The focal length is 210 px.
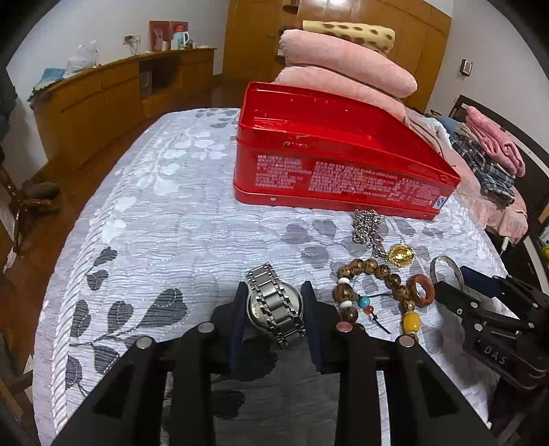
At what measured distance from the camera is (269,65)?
8.890 ft

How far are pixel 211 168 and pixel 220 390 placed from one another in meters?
0.20

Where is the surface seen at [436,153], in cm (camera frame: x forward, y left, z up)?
(20.0, -21.1, 10.5)

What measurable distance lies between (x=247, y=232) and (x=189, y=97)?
239.7 centimetres

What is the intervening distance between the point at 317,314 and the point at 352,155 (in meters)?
0.12

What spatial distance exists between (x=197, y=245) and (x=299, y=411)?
125 mm

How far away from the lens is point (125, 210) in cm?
15.1

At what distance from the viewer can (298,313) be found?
106 millimetres

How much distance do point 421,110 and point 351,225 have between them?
3704mm

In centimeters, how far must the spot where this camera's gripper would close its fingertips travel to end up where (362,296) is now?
6.1

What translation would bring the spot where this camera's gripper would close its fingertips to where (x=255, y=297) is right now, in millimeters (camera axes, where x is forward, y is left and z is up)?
(-19, 10, 0)

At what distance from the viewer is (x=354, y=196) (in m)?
0.18

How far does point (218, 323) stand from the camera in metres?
0.08

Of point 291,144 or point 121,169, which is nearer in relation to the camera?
point 291,144

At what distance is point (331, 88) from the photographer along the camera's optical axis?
73.0cm

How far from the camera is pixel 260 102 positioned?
11.65 inches

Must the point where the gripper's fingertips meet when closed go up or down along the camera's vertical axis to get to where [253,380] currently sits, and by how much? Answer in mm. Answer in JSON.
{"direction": "down", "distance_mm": 42}

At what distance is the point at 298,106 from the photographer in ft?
1.00

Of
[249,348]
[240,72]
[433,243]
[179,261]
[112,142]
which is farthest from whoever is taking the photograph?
[240,72]

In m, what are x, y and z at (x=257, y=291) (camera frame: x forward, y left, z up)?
(0.112, 0.009, -0.031)

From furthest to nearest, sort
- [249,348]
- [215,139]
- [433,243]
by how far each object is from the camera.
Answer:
[215,139] > [433,243] > [249,348]

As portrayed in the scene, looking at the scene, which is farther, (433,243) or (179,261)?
(433,243)

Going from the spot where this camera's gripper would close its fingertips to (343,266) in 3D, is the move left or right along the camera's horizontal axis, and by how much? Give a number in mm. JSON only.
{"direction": "right", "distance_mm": 48}

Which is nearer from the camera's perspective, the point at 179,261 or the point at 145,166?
the point at 179,261

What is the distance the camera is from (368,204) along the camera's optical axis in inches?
7.20

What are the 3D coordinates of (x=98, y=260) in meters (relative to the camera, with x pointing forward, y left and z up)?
(0.116, 0.132, -0.020)

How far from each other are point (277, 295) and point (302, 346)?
0.112 feet
